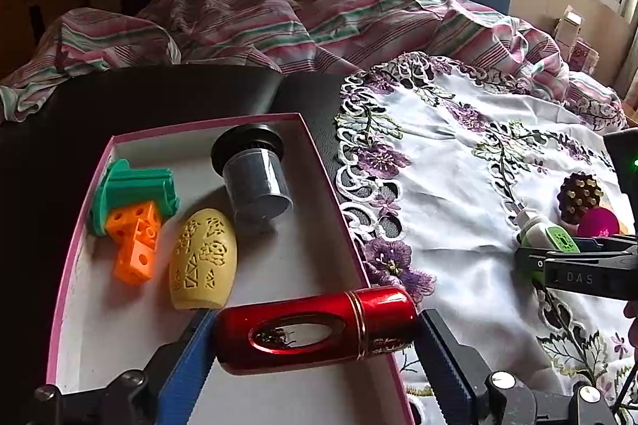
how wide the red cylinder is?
~22 mm
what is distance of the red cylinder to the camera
~100 mm
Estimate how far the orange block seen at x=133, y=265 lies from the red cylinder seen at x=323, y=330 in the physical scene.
~144 mm
